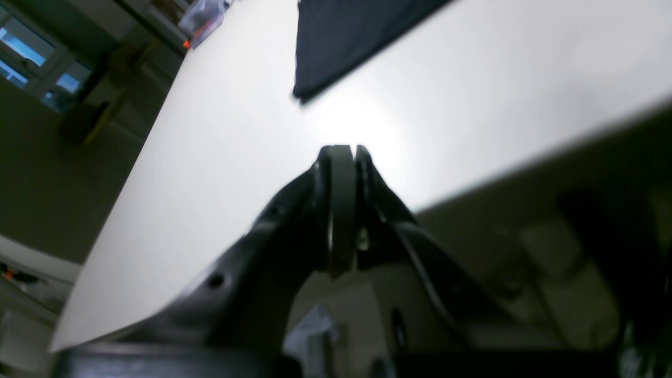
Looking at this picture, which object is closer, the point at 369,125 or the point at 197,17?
the point at 369,125

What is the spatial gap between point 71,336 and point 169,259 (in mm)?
238

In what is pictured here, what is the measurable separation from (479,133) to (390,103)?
84 millimetres

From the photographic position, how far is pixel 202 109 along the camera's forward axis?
55.4 centimetres

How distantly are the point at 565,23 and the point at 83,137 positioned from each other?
2.385 m

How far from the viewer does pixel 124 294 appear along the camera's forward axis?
36.5cm

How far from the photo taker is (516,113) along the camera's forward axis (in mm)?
164

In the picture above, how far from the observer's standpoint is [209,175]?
0.382 m

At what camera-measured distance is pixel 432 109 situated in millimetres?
204

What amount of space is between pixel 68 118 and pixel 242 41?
6.142 ft

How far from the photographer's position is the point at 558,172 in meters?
0.142

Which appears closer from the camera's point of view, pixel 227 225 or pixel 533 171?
pixel 533 171

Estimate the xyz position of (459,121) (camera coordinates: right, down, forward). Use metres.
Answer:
(0.080, -0.043, 0.185)

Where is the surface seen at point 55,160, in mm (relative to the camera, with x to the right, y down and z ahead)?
(-1618, -164, 1682)

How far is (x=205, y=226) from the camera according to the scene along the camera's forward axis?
1.059 ft

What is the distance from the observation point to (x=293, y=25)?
1.554ft

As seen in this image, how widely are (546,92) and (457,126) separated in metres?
0.049

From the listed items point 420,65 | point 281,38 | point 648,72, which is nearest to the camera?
point 648,72

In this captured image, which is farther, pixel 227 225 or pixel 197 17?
pixel 197 17

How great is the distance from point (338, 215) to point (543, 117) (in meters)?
0.135

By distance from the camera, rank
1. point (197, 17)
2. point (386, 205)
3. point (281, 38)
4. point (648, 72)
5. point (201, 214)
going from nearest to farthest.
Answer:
1. point (386, 205)
2. point (648, 72)
3. point (201, 214)
4. point (281, 38)
5. point (197, 17)

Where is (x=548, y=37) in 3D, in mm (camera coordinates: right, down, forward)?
(131, -94, 175)

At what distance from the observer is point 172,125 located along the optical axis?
63.8 cm
